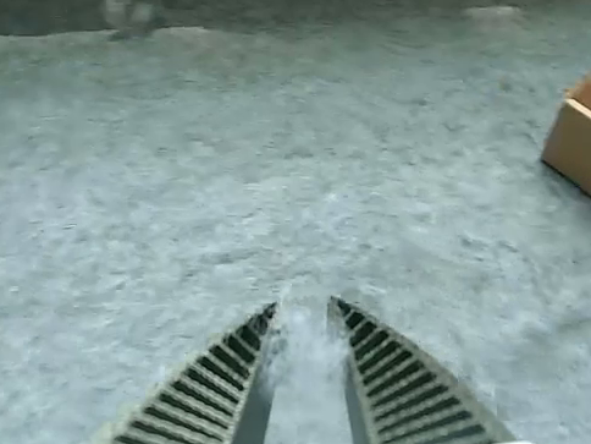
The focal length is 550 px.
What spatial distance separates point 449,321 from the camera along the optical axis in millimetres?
240

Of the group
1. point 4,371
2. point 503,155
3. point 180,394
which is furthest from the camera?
point 503,155

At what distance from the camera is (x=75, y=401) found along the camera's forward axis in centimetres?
21.9

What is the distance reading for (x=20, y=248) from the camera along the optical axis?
26.1cm

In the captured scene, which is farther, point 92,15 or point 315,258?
point 92,15

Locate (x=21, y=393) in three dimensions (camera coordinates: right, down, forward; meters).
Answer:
(-0.107, 0.067, 0.221)

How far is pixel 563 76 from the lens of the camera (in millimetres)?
341

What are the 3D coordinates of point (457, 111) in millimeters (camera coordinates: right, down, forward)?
(95, -65, 321)

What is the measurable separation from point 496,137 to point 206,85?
172 mm

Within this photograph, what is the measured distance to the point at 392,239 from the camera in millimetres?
266

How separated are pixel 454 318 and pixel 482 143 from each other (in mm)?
114

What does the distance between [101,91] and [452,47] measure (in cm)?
22.1

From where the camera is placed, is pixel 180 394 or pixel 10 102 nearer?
pixel 180 394

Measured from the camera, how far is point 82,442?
210 millimetres

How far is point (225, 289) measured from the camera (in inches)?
9.80

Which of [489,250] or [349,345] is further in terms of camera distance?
[489,250]

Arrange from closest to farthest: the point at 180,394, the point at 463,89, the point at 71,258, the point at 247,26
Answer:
the point at 180,394
the point at 71,258
the point at 463,89
the point at 247,26

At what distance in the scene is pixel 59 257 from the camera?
0.26 metres

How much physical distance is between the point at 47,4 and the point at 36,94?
9.2 centimetres

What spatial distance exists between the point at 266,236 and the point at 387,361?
16.6 centimetres

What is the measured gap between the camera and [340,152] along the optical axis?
30.1 cm

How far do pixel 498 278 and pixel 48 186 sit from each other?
225 millimetres

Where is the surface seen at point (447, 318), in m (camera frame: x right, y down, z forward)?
(0.067, 0.043, 0.241)
